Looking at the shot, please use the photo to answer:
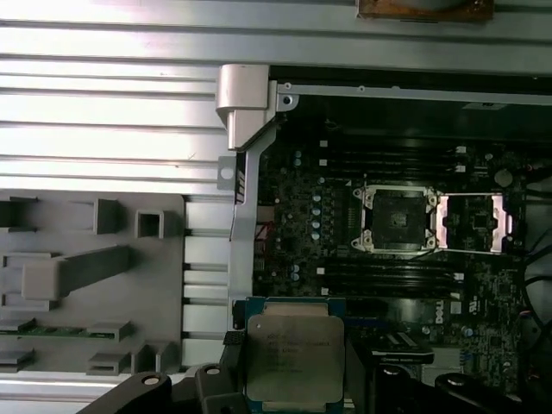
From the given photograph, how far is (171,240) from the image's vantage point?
39.2 centimetres

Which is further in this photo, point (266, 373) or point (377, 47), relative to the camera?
point (377, 47)

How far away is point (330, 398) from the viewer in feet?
0.487

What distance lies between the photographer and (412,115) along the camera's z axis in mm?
278

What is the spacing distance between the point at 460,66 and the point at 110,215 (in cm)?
43.9

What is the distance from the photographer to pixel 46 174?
1.314 ft

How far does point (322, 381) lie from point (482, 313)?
31.2 cm

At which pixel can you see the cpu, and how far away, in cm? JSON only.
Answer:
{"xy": [294, 358], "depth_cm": 14.9}

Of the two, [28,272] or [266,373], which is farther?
[28,272]

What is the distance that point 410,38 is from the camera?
402mm

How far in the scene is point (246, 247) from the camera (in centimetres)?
22.6

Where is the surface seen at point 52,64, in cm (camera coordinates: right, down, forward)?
(-26.4, -17.4, 40.2)

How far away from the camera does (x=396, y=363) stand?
30.6 cm

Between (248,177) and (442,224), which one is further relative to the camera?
(442,224)

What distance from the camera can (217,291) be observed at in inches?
15.67

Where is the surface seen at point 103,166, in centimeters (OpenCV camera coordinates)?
(-20.0, -5.2, 40.0)

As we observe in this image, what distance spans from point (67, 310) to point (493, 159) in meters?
0.512

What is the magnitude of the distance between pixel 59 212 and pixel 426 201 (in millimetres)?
415
